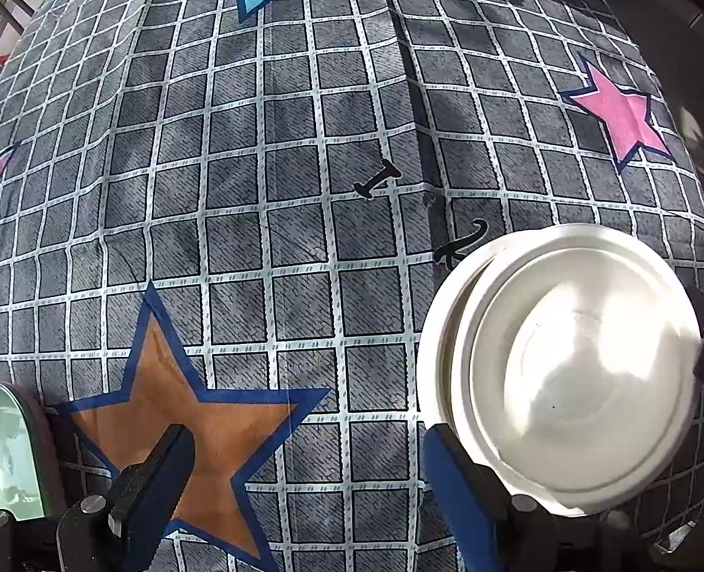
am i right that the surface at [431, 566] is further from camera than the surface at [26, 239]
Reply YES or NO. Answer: NO
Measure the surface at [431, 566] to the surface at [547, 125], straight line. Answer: Close to 12.0 inches.
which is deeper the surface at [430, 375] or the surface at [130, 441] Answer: I think the surface at [130, 441].
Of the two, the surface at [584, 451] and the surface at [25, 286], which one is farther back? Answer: The farther one is the surface at [25, 286].
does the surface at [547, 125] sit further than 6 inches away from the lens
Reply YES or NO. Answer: YES
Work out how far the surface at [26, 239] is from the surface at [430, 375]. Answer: Estimated: 12.3 inches.
